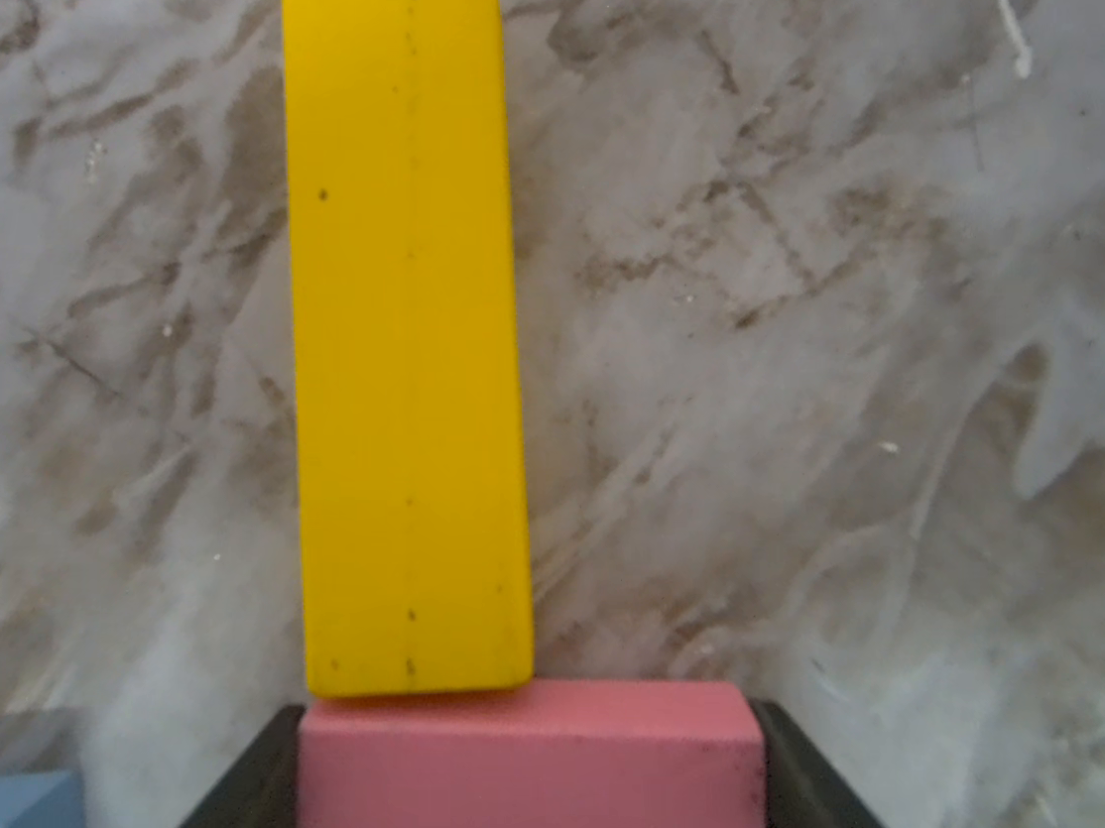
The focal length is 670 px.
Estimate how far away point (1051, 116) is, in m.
0.10
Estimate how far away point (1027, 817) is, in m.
0.10
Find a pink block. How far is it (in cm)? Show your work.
Location: (542, 820)
Opposite edges: (299, 819), (764, 819)
Apparent size = 764 - 299 = 465 px
True size ≈ 5.7 cm
Depth = focal length · true size / apparent size = 670 · 5.7 / 465 = 8.2 cm
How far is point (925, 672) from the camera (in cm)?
9.9
